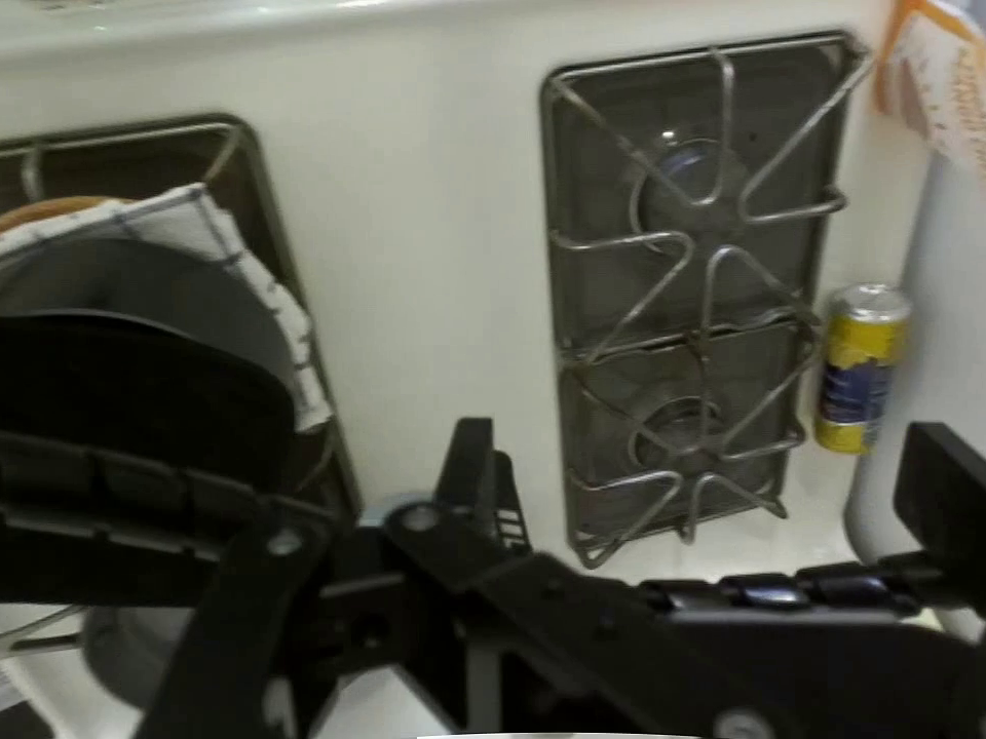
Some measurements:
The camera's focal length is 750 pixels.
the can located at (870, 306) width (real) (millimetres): 51
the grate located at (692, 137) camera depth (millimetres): 502
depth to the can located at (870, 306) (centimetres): 58.5
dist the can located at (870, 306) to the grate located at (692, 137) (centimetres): 20.4
